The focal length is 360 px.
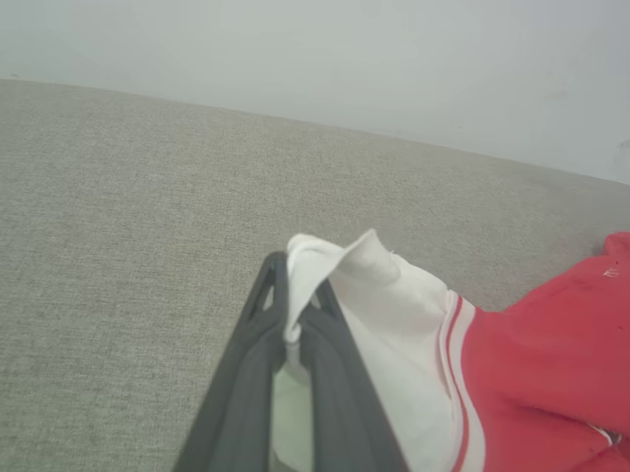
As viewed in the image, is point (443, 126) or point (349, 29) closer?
point (349, 29)

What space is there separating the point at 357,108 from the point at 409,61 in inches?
4.30

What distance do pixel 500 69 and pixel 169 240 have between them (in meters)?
0.62

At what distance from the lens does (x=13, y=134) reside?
292 mm

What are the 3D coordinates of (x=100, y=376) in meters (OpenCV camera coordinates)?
(-0.103, 0.067, 0.167)

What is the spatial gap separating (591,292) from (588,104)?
54.2 centimetres

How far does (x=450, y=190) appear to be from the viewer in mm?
375

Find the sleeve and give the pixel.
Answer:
(380, 308)

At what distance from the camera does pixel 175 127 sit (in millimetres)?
361

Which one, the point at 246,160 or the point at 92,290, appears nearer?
the point at 92,290

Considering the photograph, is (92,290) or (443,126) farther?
(443,126)

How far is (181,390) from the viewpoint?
6.76 inches

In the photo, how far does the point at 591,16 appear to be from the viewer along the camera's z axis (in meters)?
0.57

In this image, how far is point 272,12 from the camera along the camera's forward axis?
525mm

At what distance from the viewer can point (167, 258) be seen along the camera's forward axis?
0.22 meters

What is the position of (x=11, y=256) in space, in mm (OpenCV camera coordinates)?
(-177, 12, 200)

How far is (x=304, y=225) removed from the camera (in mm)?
275

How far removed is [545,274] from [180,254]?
0.29 meters
